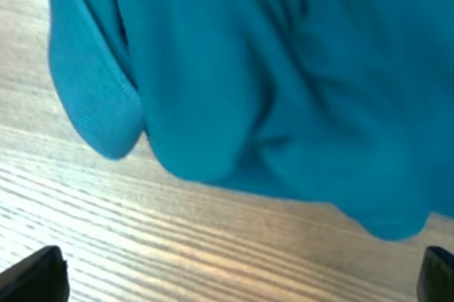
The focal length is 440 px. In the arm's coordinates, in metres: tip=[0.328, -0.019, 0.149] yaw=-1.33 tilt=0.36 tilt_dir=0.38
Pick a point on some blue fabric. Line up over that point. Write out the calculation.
Blue fabric: at (375, 40)
Where the gripper would land: (258, 144)
Error right in the image: about 0.064 m
Error up in the image: about 0.059 m
Image right, in the arm's axes = (cos(yaw), sin(yaw)) = (cos(-1.33), sin(-1.33)) = (0.238, -0.971)
Image up, in the arm's axes = (-sin(yaw), cos(yaw)) = (0.971, 0.238)
Move = error right * image right + error up * image up = 0.064 * (0.238, -0.971) + 0.059 * (0.971, 0.238) = (0.073, -0.048) m
New position = tip + move = (0.328, -0.019) + (0.073, -0.048) = (0.401, -0.067) m
Length of the move = sqrt(0.073^2 + (-0.048)^2) = 0.087 m
Lined up before the move (within 0.02 m)? 0.087 >= 0.02, so no
